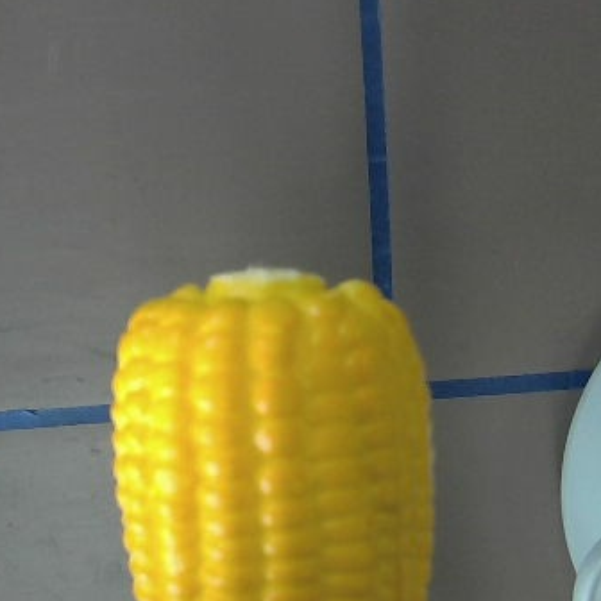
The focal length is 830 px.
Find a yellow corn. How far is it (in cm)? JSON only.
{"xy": [279, 517], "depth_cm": 11.6}
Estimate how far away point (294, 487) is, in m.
0.115
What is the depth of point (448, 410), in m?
0.440
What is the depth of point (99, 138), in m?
0.419
